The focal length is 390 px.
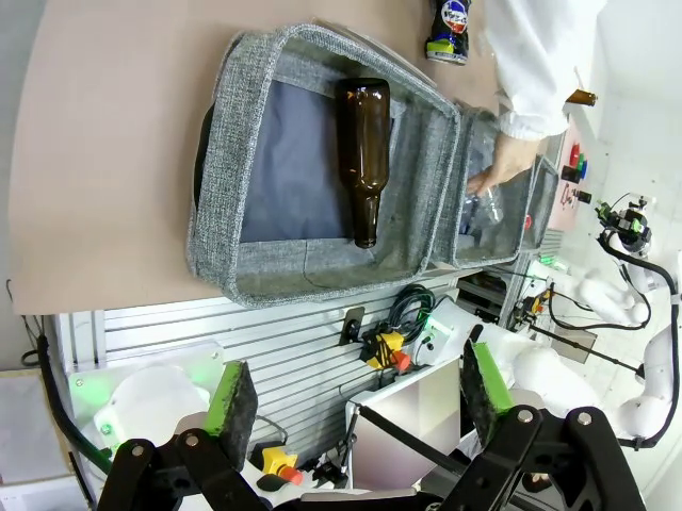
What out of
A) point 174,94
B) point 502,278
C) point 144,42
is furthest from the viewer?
point 502,278

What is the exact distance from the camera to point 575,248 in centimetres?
281.9

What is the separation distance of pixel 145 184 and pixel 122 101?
0.069m

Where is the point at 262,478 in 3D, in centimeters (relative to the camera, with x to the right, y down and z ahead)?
(-8.6, 23.8, 37.2)

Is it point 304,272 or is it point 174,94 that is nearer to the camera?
point 174,94

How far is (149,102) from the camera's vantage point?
0.828ft

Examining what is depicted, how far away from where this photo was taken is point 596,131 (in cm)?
224.8

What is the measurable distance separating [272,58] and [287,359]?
0.559m

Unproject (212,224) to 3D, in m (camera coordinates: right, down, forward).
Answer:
(-0.098, -0.028, 0.284)

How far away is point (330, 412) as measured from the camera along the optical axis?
871 millimetres

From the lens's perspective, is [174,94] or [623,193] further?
[623,193]

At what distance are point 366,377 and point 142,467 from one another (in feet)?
2.902

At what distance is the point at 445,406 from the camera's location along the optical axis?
1.186 meters

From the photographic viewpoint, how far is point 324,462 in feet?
2.901

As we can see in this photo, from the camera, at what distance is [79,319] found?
378mm

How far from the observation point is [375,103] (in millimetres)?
361

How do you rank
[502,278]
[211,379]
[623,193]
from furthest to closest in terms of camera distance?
1. [623,193]
2. [502,278]
3. [211,379]

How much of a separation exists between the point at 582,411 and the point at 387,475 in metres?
1.043

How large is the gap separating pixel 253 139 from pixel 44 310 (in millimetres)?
211

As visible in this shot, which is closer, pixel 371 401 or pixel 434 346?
pixel 371 401

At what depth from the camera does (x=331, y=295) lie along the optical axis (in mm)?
367

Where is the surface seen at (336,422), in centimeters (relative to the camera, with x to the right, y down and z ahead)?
(-1.3, 39.9, 90.4)

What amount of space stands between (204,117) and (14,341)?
3.139 ft
